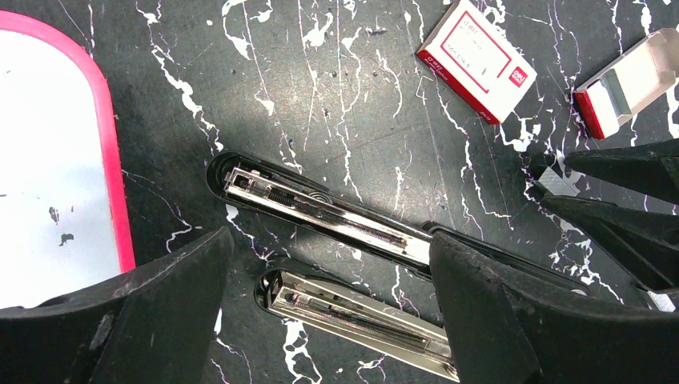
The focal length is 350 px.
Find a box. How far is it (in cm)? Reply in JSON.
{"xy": [465, 51], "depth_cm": 20.1}
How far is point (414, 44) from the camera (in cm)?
20.5
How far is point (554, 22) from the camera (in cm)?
22.2
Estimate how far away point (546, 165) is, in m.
0.239
